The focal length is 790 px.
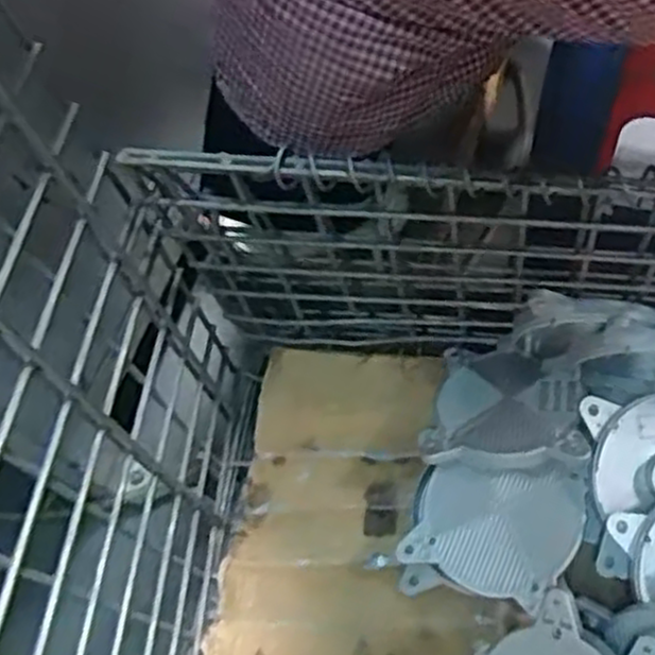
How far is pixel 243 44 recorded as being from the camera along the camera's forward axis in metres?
0.547

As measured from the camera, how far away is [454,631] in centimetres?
70.5

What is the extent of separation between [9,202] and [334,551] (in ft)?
1.434

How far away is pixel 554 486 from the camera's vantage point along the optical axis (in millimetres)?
683

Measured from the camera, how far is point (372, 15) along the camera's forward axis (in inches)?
18.63

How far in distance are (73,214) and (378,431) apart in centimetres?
38.3

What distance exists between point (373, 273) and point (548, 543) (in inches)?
10.63

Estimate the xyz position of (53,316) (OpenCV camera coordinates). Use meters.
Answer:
(-0.157, -0.011, 0.513)

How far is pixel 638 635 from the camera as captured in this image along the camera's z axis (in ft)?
1.967

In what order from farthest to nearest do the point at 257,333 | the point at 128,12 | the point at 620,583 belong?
the point at 128,12 > the point at 257,333 > the point at 620,583

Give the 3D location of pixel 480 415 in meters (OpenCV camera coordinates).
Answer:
(0.140, 0.077, 0.711)

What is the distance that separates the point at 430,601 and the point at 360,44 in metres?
0.479

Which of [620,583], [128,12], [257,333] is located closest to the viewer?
[620,583]

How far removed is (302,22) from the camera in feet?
1.599

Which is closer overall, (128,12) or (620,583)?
(620,583)

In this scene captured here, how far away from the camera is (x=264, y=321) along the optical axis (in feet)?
2.495

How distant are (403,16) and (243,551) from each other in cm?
50.6

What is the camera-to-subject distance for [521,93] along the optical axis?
1.084 metres

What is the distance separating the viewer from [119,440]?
608 mm

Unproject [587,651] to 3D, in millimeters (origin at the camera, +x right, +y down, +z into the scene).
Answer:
(197, 239, 600)

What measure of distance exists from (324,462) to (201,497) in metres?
0.116

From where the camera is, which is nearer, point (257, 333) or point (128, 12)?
point (257, 333)
